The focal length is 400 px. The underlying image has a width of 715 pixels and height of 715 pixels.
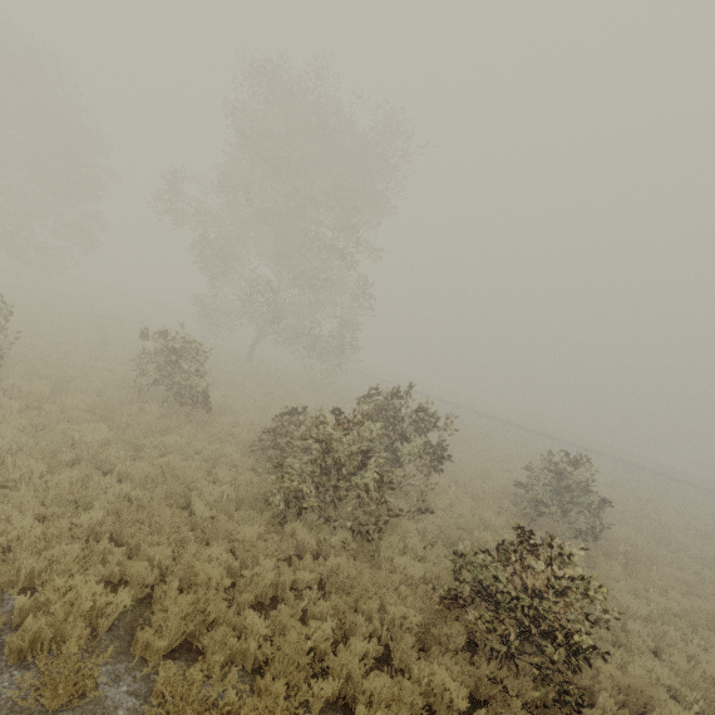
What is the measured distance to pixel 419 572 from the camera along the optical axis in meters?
8.45

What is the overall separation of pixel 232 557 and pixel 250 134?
2034 cm

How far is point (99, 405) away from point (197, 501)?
5.56m

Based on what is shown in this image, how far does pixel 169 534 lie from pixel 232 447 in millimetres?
4770

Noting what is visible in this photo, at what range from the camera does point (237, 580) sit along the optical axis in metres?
6.75

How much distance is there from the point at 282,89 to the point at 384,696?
2365 cm

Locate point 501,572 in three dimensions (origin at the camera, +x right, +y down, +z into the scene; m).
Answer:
(2.29, 3.46, 6.56)

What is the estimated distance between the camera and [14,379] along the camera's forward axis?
10.9 m

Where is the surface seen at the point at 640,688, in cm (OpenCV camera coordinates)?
(472, 554, 695)

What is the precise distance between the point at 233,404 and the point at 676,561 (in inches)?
686

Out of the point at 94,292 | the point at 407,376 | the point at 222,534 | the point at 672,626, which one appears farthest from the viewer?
the point at 407,376

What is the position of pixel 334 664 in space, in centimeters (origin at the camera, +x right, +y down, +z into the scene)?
(-33, 424, 555)

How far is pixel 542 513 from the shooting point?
14067 millimetres

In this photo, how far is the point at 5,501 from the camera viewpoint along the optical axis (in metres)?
6.36

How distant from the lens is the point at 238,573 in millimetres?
6925

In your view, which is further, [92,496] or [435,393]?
[435,393]

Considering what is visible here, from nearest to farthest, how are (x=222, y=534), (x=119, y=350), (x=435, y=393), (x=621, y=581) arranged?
(x=222, y=534)
(x=621, y=581)
(x=119, y=350)
(x=435, y=393)

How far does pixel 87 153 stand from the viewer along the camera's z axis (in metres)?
31.3

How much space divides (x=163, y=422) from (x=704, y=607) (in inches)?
639

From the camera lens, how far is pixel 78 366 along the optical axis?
50.3 feet

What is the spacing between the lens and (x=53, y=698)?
13.1 ft

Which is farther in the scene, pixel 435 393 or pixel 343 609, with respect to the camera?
pixel 435 393
